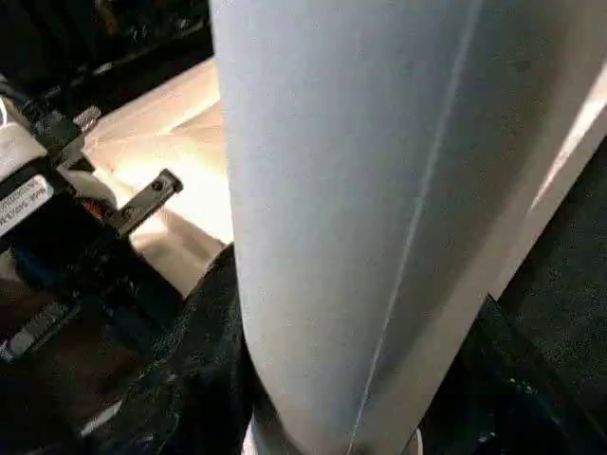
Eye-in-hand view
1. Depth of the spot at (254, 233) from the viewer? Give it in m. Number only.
0.056
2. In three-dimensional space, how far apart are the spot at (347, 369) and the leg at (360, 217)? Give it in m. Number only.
0.030
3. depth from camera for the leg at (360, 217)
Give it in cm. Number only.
4.6
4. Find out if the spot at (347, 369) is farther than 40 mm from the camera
Yes
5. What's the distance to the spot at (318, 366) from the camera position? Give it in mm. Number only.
63
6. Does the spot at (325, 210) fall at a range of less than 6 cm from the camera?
Yes
